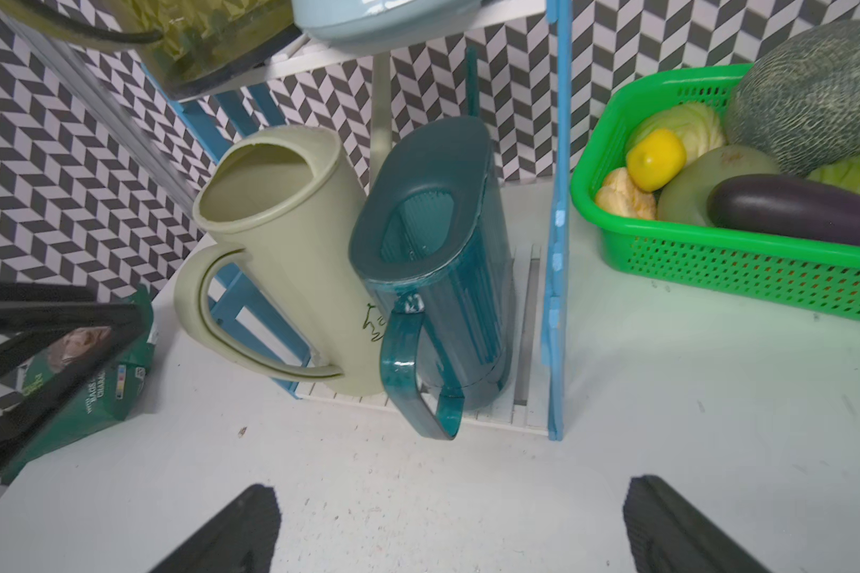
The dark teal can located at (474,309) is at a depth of 24.1 cm.
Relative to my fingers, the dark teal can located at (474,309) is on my right.
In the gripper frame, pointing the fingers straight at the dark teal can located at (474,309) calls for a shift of 3.3 cm right and 3.4 cm down.
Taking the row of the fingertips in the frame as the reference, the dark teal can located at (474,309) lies above it.
